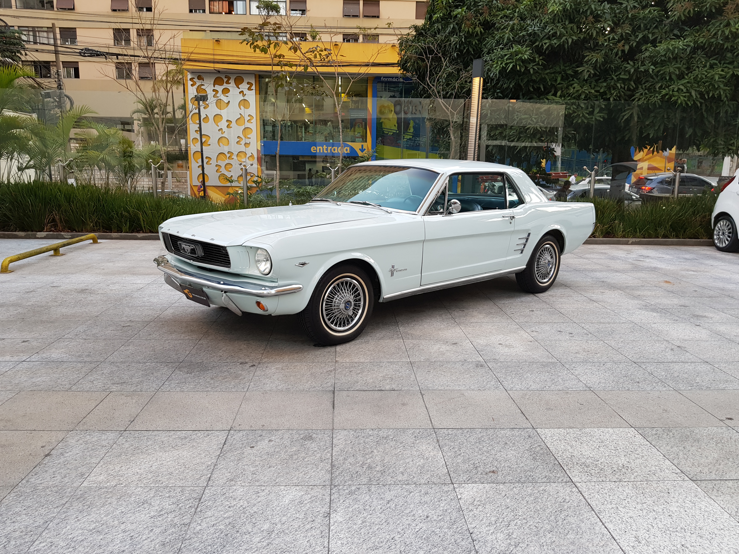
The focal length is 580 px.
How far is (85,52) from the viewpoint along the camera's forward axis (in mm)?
38786

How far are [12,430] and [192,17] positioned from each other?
40986 mm

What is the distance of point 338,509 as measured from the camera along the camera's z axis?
273 cm

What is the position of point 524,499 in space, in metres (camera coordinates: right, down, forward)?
(0.76, 1.10, 2.85)

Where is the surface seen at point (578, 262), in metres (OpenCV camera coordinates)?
(3.44, -0.24, 9.47)

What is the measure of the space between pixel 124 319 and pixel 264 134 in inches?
443

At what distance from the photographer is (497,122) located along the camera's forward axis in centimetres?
1335

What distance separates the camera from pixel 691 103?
12.2 metres

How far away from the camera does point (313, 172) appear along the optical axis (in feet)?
48.7

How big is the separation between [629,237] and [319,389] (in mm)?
9764

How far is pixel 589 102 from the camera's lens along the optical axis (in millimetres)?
12880

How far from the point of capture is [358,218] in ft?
17.1

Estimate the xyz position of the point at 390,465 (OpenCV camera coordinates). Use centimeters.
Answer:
(11, 102, 313)

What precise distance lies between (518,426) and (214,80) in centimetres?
2250

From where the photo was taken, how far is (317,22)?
37.5m

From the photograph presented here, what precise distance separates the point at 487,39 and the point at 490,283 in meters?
8.90

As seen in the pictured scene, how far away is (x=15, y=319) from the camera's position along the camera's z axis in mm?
5570

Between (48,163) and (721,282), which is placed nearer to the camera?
(721,282)

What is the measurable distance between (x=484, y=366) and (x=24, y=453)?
3.20 meters

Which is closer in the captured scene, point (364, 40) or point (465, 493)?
point (465, 493)

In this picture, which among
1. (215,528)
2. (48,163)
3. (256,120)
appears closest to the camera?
(215,528)

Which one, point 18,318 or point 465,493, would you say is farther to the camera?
point 18,318

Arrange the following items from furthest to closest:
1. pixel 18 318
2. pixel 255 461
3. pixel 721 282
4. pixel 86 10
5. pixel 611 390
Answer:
pixel 86 10 → pixel 721 282 → pixel 18 318 → pixel 611 390 → pixel 255 461
